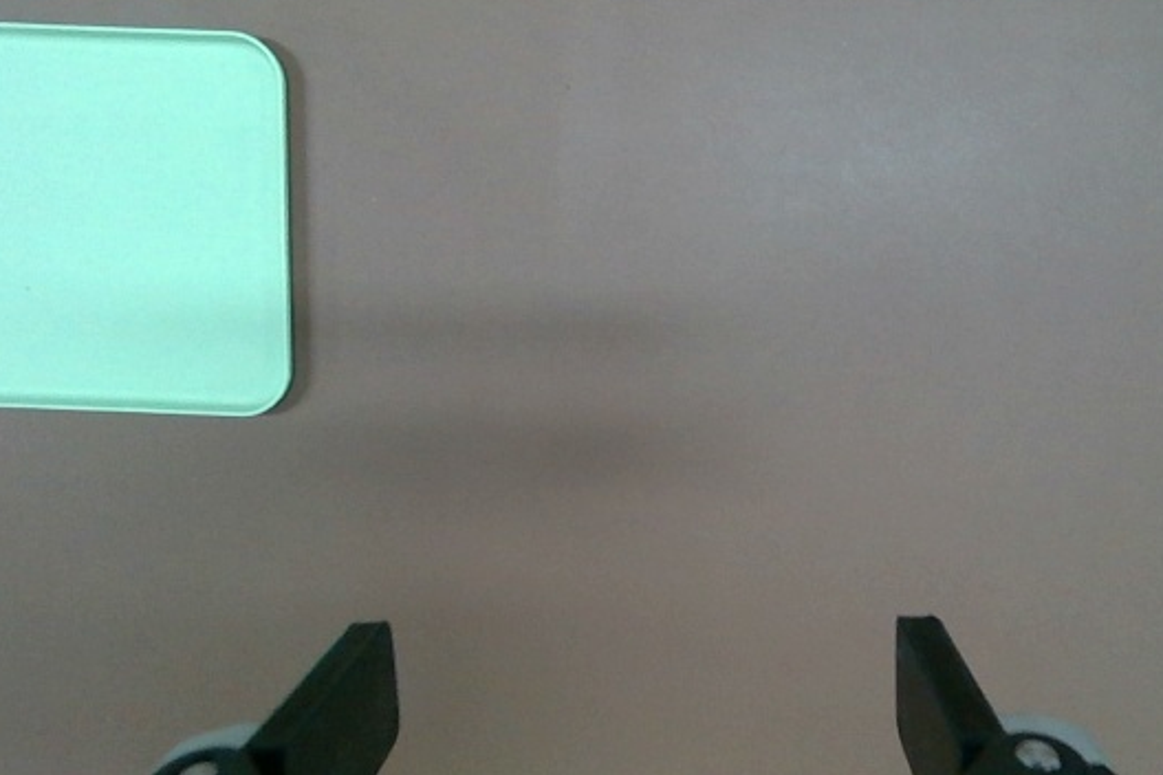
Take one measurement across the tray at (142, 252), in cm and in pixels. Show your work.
Real size ~ 26.7 cm
Edge pixels: (142, 29), (142, 410)
Size in pixels = 410 - 29 = 381 px
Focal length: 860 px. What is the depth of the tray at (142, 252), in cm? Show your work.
Depth = focal length * real size / size in pixels = 860 * 26.7 / 381 = 60.3 cm
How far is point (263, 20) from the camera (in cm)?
57.8
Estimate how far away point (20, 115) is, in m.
0.586
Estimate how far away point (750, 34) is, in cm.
57.5
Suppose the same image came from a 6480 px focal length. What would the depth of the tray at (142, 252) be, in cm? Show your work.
Depth = focal length * real size / size in pixels = 6480 * 26.7 / 381 = 454.1 cm
